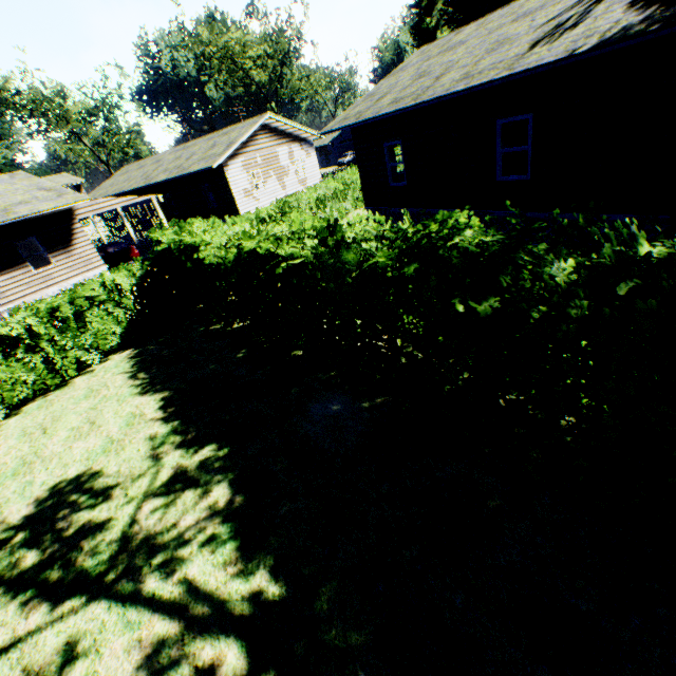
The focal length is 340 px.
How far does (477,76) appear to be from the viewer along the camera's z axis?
856 centimetres

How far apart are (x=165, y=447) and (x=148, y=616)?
9.69 feet

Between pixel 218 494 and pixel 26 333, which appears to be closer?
pixel 218 494

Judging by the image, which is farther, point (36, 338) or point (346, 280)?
point (36, 338)

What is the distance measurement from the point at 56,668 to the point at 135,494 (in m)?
2.16

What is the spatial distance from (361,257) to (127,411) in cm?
674

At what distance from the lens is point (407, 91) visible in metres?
11.4

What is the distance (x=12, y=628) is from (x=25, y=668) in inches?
27.1

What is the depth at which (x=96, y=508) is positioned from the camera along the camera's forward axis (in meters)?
5.57

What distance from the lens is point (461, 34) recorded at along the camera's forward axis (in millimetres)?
13188

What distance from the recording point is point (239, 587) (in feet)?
13.1

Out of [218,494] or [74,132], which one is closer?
[218,494]

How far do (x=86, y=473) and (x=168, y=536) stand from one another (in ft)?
9.15

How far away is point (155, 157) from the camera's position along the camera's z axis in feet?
102

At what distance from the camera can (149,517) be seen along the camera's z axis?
17.0 ft

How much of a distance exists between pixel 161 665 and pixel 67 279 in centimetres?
2014

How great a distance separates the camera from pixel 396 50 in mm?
75312

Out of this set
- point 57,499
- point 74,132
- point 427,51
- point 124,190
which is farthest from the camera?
point 74,132

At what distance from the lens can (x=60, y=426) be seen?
7980mm

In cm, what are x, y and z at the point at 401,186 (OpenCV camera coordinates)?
(258, -611, 1363)

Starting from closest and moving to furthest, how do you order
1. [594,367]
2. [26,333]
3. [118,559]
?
[594,367], [118,559], [26,333]

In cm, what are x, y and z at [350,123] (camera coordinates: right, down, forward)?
(46, -807, 1270)

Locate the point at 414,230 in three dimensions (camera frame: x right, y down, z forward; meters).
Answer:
(1.11, -1.56, 4.91)
